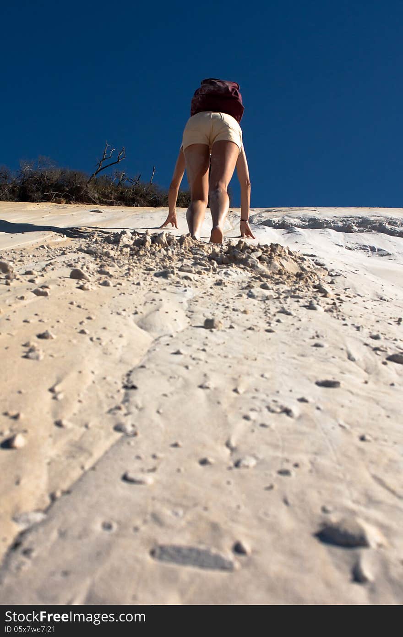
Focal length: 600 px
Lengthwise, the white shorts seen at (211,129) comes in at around 0.38 meters.
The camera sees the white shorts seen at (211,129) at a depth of 4.00 meters.
